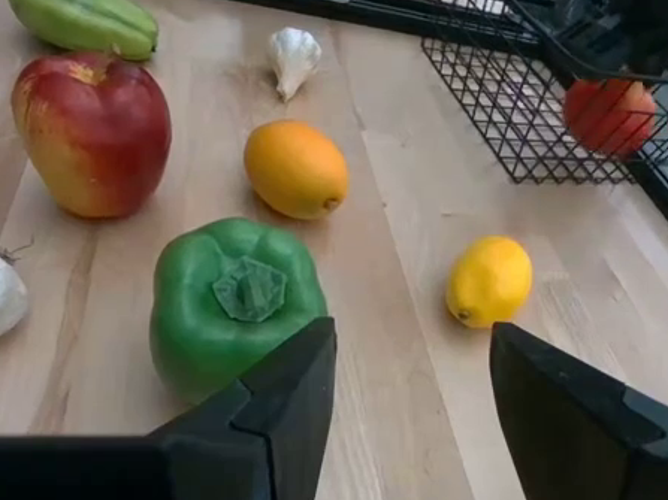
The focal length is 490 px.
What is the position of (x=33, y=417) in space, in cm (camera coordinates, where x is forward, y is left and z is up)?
(22.0, 13.1, -7.3)

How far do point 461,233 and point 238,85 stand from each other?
22.9 cm

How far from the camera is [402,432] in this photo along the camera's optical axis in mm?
250

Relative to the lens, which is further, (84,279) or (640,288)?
(640,288)

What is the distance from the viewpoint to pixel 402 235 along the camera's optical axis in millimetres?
349

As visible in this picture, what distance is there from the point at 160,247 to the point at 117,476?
10.76 inches

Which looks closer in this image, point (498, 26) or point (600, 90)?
point (600, 90)

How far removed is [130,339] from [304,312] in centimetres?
10.6

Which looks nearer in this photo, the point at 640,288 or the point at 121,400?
the point at 121,400

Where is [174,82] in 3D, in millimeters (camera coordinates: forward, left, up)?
(406, 130, 137)

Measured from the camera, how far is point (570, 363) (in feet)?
0.26

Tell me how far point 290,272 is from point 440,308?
0.452 feet

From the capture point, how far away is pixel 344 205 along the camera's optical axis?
35.6 centimetres

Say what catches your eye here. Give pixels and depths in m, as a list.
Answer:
- green pepper (236, 300): 0.196 m

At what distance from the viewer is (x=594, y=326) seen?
0.33 m

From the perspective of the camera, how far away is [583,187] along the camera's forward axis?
45.2cm

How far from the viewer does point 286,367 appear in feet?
0.26

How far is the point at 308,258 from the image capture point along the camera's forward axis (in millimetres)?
219
